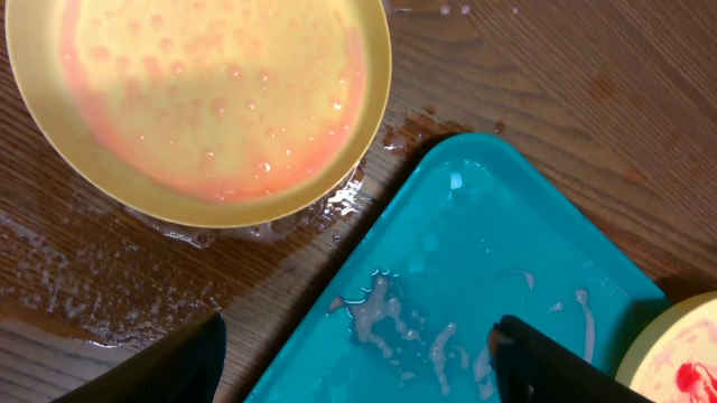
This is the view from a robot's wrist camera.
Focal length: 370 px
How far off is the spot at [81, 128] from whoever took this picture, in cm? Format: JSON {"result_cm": 19}
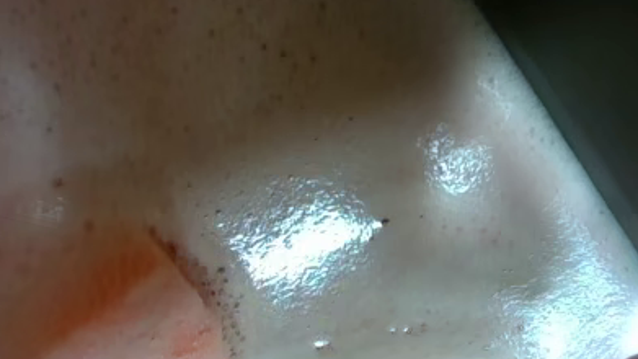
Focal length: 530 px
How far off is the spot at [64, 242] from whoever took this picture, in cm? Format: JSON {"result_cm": 8}
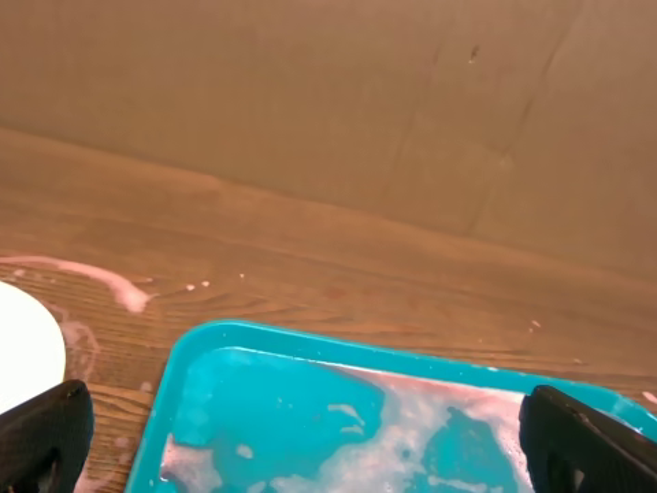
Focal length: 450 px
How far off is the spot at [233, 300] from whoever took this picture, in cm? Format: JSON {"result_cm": 39}
